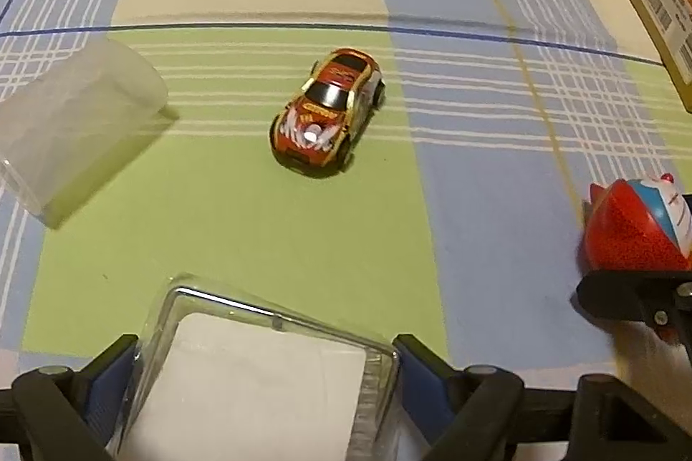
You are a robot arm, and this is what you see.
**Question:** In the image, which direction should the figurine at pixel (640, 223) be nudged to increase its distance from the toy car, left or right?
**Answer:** right

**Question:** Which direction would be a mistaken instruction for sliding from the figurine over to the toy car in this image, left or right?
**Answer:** right

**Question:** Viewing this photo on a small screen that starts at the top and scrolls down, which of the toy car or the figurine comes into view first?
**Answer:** the toy car

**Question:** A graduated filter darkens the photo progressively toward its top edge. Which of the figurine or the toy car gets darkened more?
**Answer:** the toy car

